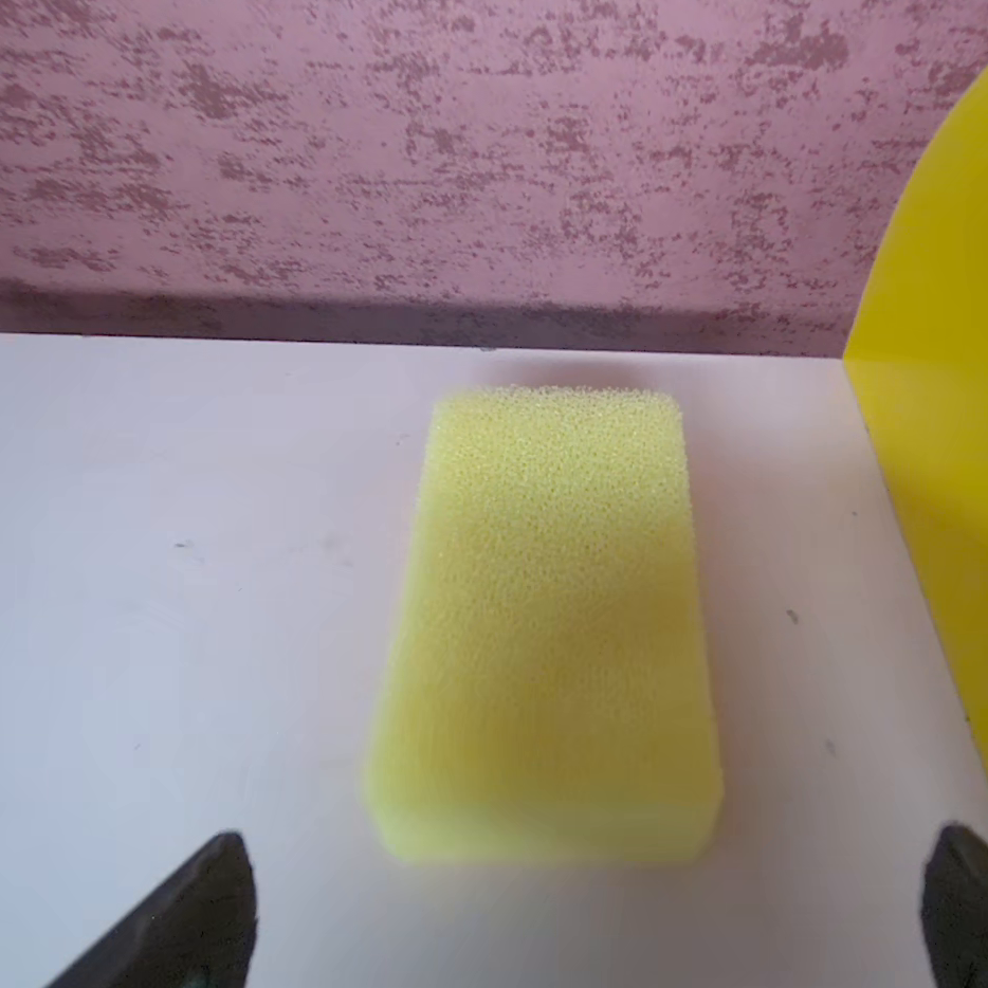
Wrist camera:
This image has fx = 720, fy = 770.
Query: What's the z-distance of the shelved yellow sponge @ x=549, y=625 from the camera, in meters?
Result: It's about 0.155 m away.
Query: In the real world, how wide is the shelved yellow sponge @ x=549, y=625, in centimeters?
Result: 6.7 cm or so.
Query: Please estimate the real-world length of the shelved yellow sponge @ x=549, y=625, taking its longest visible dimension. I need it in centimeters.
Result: About 11.3 cm.
